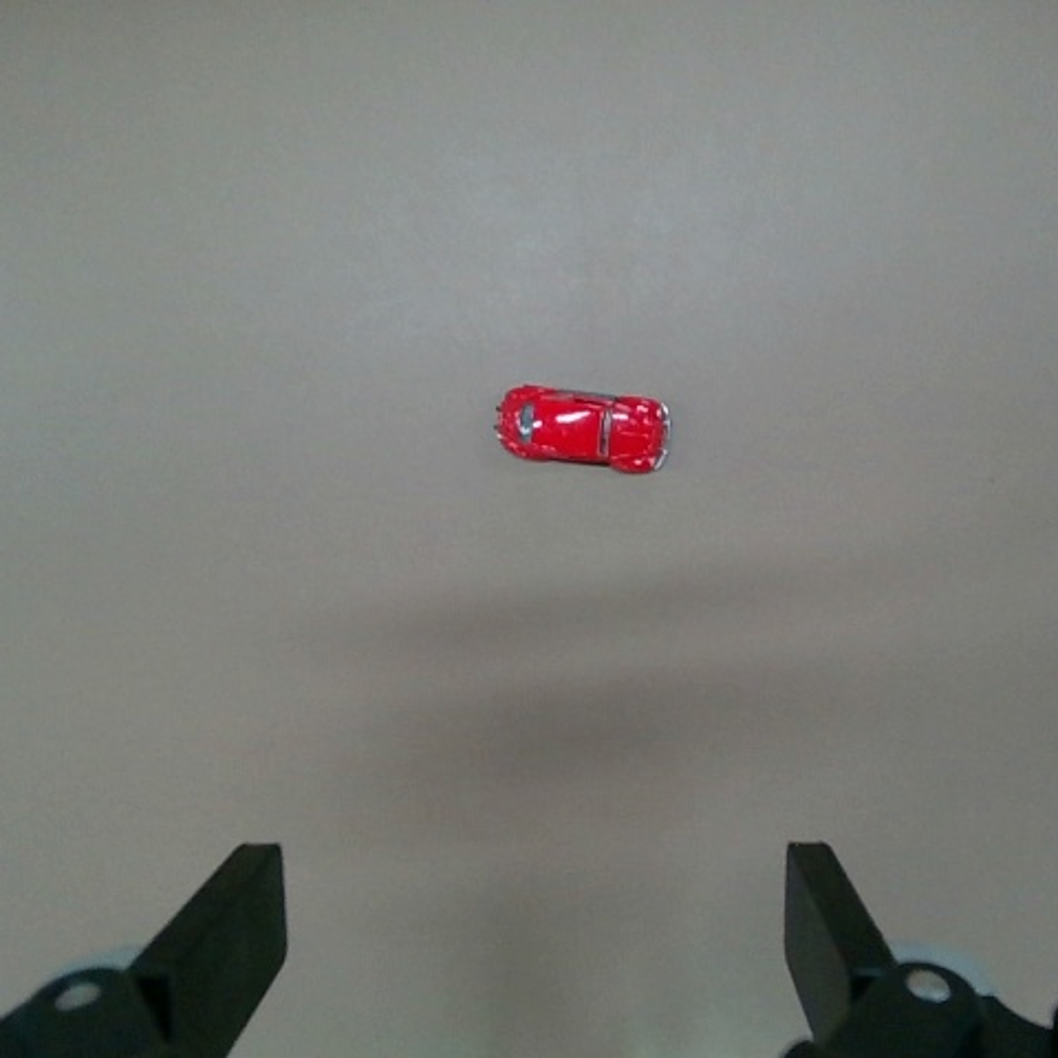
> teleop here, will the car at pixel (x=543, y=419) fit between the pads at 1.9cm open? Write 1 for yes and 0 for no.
0
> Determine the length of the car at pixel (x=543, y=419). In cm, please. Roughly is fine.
11cm
